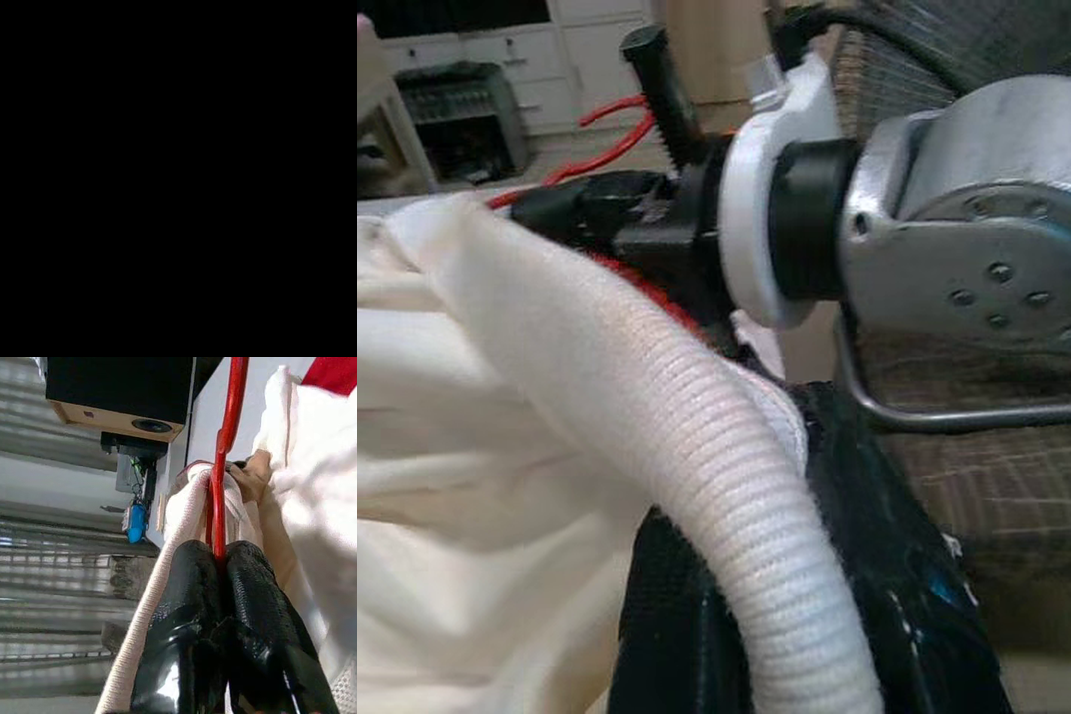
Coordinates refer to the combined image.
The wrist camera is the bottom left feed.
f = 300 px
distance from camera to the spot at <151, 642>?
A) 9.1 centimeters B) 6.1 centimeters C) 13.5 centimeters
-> B
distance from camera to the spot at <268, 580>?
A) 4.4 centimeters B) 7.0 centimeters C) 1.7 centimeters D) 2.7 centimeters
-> B
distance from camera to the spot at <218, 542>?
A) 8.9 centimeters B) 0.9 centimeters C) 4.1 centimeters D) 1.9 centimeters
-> A
